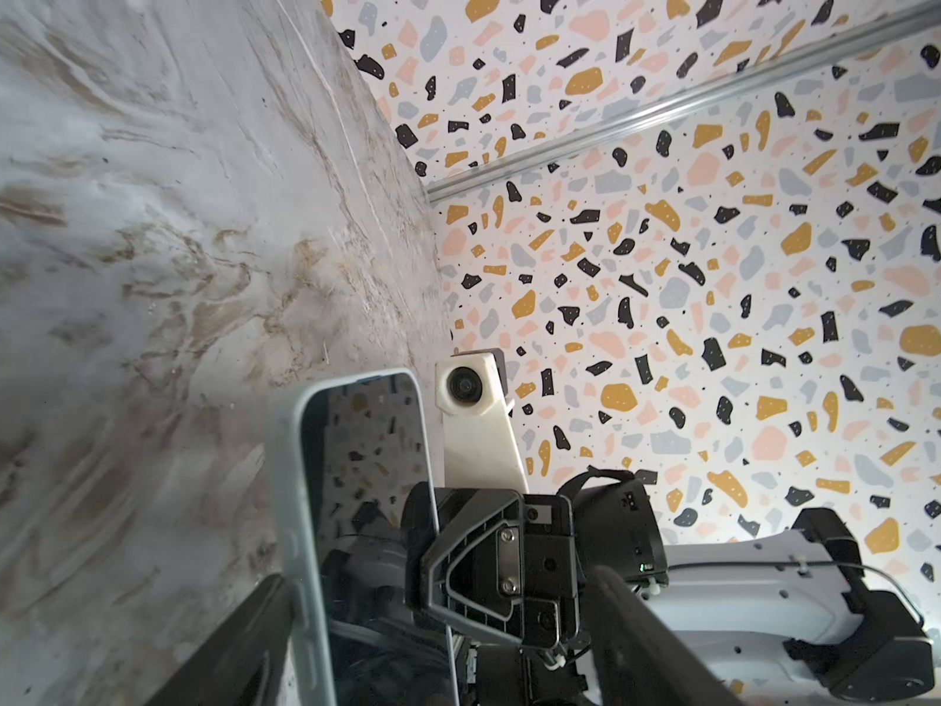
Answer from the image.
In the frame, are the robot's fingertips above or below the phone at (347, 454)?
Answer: Below
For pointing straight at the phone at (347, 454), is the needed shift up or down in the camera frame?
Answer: Up
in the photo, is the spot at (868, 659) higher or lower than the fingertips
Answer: Lower
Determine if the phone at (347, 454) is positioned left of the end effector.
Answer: Yes
